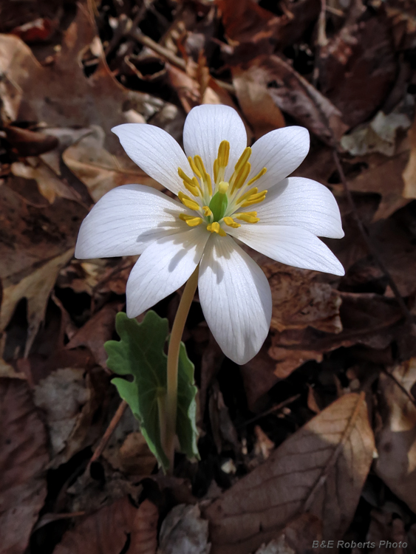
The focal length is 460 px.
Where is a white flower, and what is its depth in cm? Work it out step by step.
Pixel: (215, 220)
Opposite edges: (93, 209), (341, 233)
Apparent span = √((341 - 93)² + (233 - 209)²) = 249 px
Real span ≈ 4.6 cm
Distance from the camera = focal length × real span / apparent span = 460 × 4.6 / 249 = 8.5 cm
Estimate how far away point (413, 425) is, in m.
0.118
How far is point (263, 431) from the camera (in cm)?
12.4
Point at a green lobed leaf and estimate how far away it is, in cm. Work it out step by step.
Pixel: (153, 380)
Opposite edges: (122, 312), (188, 456)
Apparent span = √((188 - 122)² + (456 - 312)²) = 158 px
Real span ≈ 3.5 cm
Distance from the camera = focal length × real span / apparent span = 460 × 3.5 / 158 = 10.2 cm
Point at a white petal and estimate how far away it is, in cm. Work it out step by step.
Pixel: (233, 298)
Opposite edges: (219, 236), (248, 359)
Apparent span = √((248 - 219)² + (359 - 236)²) = 126 px
Real span ≈ 2.1 cm
Distance from the camera = focal length × real span / apparent span = 460 × 2.1 / 126 = 7.7 cm
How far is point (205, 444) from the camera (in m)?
0.121
